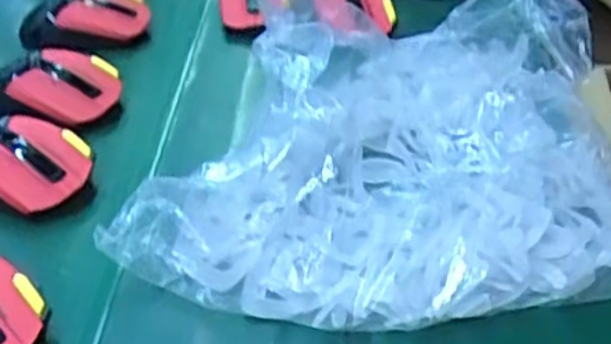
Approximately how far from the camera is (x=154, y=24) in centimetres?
77.8

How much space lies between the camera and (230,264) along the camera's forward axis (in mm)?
451

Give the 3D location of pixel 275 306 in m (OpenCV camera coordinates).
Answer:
(-0.016, 0.074, 0.426)

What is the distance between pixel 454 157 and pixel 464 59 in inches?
4.91

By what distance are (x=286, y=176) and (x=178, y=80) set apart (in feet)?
0.724

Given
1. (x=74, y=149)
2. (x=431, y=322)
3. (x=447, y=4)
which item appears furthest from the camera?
(x=447, y=4)

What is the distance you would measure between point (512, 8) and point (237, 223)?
297 mm

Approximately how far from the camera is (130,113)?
0.642 metres

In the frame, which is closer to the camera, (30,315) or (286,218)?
(30,315)

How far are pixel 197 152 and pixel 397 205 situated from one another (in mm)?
164

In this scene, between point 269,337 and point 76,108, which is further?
point 76,108

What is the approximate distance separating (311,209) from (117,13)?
350 mm

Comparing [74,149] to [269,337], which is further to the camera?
[74,149]

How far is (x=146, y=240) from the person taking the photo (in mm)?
443

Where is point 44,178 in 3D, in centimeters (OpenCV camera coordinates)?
(-17.2, 0.4, 52.1)

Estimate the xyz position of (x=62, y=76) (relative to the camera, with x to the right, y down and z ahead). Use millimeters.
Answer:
(-194, -77, 632)

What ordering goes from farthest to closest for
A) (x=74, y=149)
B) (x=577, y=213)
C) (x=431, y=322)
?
1. (x=74, y=149)
2. (x=577, y=213)
3. (x=431, y=322)

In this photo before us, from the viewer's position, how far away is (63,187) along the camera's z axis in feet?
1.709

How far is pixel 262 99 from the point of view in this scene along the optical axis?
518mm

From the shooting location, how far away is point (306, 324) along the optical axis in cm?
41.3

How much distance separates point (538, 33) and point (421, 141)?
15.0 centimetres

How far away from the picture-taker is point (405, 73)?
0.591 m

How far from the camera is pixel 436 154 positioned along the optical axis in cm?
50.0
